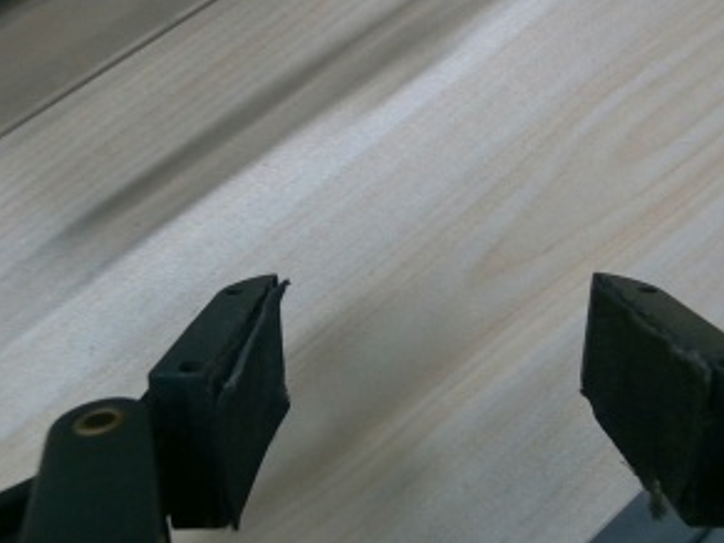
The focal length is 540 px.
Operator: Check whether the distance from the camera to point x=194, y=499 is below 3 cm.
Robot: no
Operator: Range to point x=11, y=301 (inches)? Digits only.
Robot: 5.0
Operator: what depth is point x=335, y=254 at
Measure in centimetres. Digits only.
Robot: 13.3
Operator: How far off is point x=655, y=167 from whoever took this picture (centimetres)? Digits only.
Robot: 14.0
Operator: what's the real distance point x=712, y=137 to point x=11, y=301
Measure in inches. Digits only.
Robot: 7.2
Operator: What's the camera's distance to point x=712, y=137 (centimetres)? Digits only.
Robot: 14.2
